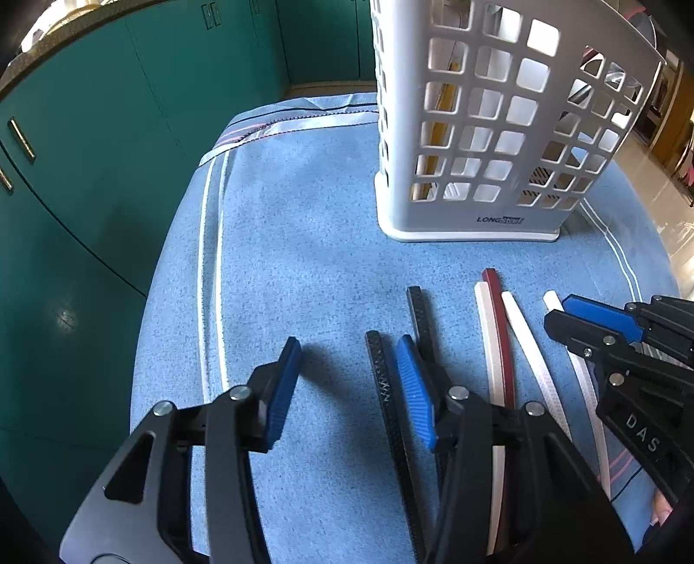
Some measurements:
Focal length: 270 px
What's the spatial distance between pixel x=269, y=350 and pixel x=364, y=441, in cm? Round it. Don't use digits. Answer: seven centimetres
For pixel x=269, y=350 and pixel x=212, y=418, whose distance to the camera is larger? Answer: pixel x=269, y=350
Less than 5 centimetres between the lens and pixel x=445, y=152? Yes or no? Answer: no
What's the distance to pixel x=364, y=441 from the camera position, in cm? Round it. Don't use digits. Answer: eleven centimetres
